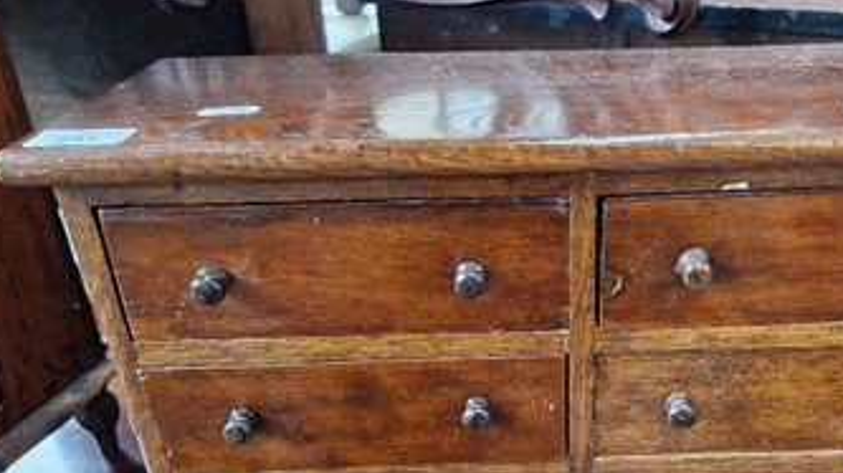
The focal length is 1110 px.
From one end to the other, the numbered label sticker at column 79, row 137 is roughly 4.8 cm.
The numbered label sticker at column 79, row 137 lies at roughly 46.2 cm from the camera.
